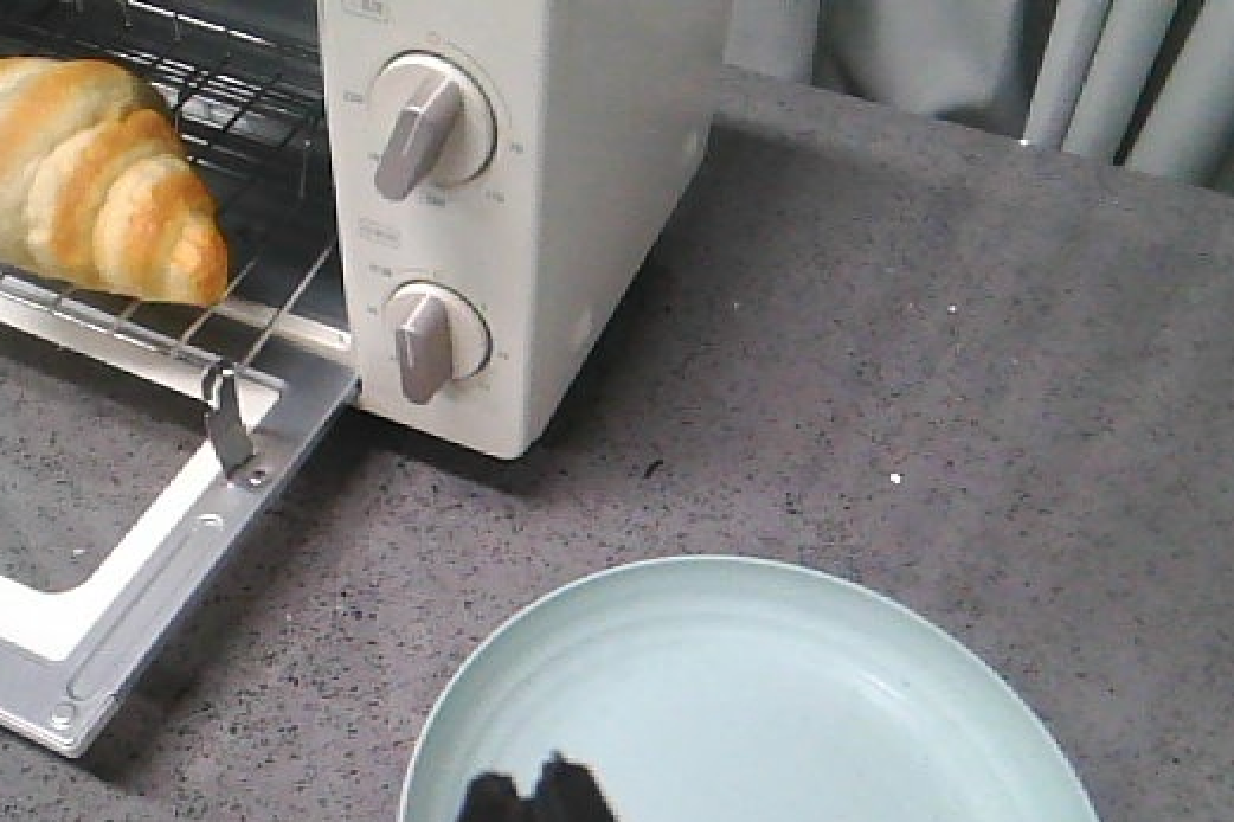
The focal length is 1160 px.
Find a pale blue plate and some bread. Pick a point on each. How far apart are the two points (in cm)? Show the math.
Pale blue plate: at (858, 816), depth ~ 34.8 cm
Bread: at (48, 164), depth ~ 35.2 cm
Difference across the image ~ 31.2 cm
Depth difference = 35.2 - 34.8 = 0.4 cm
Distance = sqrt(difference across the image**2 + depth difference**2) = sqrt(31.2**2 + 0.4**2) = 31.2 cm
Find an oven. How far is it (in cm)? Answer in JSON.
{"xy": [444, 178], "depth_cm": 32.1}
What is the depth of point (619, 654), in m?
0.378
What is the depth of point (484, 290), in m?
0.348
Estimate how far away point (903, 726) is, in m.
0.365
